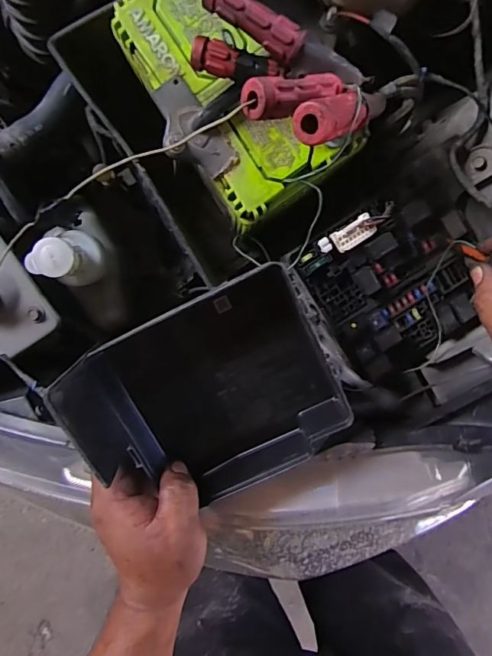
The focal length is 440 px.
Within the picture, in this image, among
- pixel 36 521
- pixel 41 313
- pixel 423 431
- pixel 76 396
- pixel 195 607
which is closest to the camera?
pixel 76 396

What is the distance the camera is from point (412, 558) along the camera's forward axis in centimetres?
127.2

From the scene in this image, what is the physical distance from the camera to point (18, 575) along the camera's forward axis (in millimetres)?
1249

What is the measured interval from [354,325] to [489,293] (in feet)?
0.403

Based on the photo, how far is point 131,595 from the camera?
0.335 m

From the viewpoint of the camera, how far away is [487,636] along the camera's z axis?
4.320 feet

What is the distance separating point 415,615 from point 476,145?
1.931 feet

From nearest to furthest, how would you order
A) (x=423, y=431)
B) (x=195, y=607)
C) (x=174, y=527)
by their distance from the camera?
(x=174, y=527), (x=423, y=431), (x=195, y=607)

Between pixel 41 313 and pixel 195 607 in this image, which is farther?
pixel 195 607

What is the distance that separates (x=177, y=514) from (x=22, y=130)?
416 millimetres

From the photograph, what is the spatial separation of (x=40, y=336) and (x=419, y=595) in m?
0.630

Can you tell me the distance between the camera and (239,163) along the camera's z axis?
0.350 m

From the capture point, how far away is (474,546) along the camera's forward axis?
4.278 feet

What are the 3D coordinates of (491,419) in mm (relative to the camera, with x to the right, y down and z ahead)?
(207, 77, 368)

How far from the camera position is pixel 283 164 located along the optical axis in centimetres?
35.1

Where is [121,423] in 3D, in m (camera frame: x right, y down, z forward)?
(-0.092, 0.071, 0.323)

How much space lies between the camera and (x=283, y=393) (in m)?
0.359

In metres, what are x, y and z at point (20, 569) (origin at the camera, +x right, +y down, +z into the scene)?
(-0.642, 0.686, 1.244)

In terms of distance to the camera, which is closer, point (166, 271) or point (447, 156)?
point (447, 156)

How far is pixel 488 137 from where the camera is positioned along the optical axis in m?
0.395

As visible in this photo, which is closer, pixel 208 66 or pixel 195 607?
pixel 208 66

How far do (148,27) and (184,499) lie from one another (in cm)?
35.7

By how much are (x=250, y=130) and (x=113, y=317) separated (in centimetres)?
28.0
